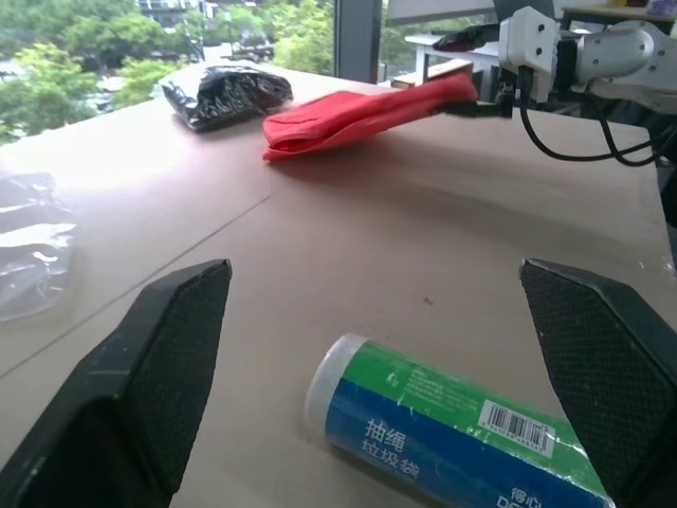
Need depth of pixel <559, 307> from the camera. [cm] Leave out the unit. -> 8.4
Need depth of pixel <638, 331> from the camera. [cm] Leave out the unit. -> 6.4
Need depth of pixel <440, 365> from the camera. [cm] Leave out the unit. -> 26.2
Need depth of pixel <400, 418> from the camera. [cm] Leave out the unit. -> 19.3
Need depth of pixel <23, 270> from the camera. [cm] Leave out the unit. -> 32.6
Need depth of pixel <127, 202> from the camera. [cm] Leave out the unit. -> 42.4
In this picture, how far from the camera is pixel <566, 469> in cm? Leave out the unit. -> 16.8
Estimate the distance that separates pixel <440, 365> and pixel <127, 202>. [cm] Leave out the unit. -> 34.6
